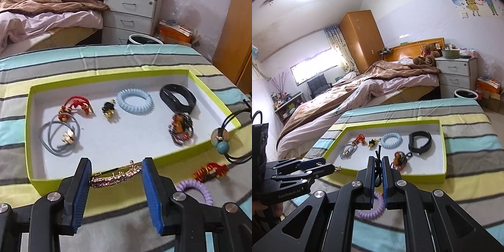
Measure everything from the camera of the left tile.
closer to viewer the hairpin near [115, 176] vs the tray near [27, 133]: The hairpin.
point [179, 95] or point [188, 214] in front: Point [188, 214].
point [123, 60] depth: 0.366 metres.
z offset point [2, 6] from point [53, 7]: 0.264 metres.
Euclidean point [179, 95]–the tray near [27, 133]: 0.249 metres.
range to point [127, 96]: 0.277 metres.
camera-to-point [242, 64] distance: 0.810 metres.
3D distance between point [127, 96] and point [53, 7]: 0.993 metres.
